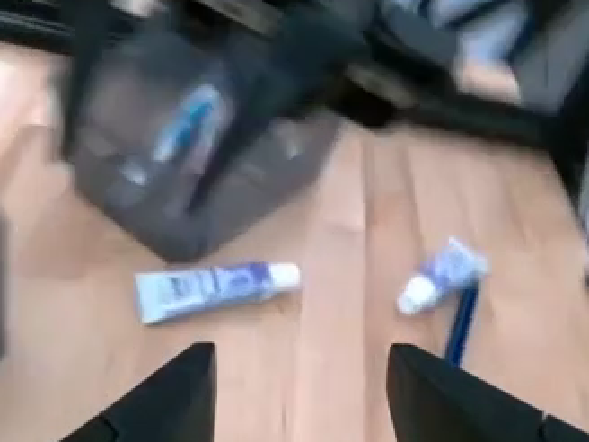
For a vector drawn from the white cap at pixel (417, 300) to the white tube at pixel (178, 293) in image coordinates, does its horizontal component point left or right? Left
Pulling the white tube at pixel (178, 293) toward the side edge of the photo it's farthest from: left or right? Right
To slide the small white-capped tube at pixel (453, 268) away from the centre of the photo, which side of it should I push, right or left? Left
